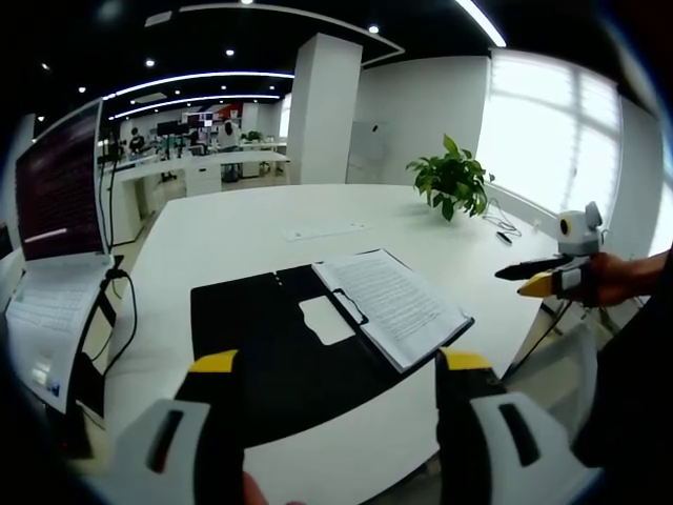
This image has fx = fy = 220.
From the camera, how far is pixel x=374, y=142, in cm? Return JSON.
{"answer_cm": 317.5}
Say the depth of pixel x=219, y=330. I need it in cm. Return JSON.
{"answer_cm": 30.8}
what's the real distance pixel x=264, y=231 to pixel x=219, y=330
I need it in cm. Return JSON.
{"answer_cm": 37.5}
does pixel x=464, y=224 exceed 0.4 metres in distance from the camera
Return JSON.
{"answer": true}
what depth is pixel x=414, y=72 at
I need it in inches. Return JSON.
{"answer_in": 91.2}
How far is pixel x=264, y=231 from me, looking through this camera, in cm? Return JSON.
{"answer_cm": 63.1}
